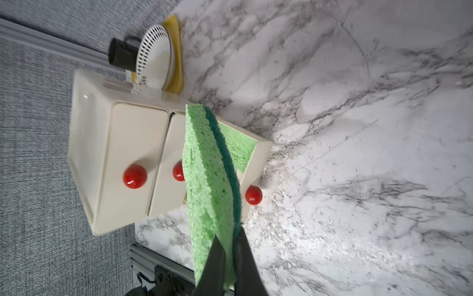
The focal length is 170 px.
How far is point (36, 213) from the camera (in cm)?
52.0
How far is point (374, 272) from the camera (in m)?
0.217
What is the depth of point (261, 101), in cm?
32.0
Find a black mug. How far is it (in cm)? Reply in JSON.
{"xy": [122, 51], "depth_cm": 51.2}
